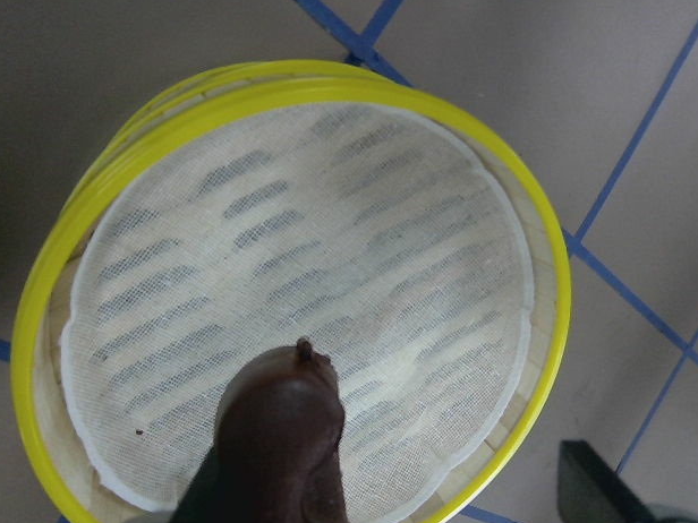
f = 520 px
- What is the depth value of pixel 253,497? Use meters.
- About 0.120 meters
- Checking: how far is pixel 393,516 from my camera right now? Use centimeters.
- About 25.6 centimeters
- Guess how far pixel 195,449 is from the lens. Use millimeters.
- About 234 millimeters
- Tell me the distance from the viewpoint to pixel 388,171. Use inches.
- About 8.7 inches
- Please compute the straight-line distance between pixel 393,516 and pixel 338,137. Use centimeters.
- About 18.3 centimeters
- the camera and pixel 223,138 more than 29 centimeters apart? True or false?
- False
